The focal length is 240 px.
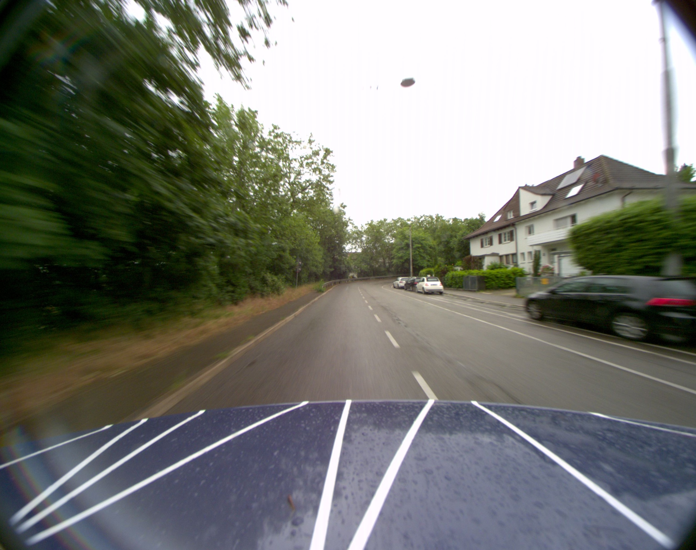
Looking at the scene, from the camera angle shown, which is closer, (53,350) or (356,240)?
(53,350)

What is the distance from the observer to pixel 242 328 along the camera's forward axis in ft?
25.4

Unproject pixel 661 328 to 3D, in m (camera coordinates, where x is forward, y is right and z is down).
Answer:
(4.80, 6.13, 0.99)

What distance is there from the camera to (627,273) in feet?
27.4

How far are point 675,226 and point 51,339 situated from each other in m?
15.9

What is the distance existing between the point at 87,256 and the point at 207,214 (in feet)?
8.20

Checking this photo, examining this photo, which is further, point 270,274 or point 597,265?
point 270,274

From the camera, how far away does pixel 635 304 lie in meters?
5.18

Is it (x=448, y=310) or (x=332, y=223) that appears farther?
(x=332, y=223)

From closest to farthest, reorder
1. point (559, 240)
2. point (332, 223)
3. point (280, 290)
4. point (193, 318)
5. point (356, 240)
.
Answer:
point (193, 318) → point (280, 290) → point (559, 240) → point (332, 223) → point (356, 240)

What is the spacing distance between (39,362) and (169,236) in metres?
2.90

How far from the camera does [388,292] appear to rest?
970 inches

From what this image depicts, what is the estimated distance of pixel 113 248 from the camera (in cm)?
433

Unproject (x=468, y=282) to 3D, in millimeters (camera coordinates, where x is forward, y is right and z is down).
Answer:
(21296, 10354, 429)

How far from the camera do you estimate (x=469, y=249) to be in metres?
40.8

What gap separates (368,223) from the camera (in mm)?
63998

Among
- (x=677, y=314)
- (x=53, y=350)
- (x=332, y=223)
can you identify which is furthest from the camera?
(x=332, y=223)

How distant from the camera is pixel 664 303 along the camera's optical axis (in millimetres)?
4893

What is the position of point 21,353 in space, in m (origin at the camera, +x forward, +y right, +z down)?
(4.11, -5.51, 1.27)

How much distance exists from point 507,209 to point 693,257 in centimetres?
2579

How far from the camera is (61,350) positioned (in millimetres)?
4513

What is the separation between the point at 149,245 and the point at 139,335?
8.19ft

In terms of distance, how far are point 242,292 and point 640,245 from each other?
14981 mm
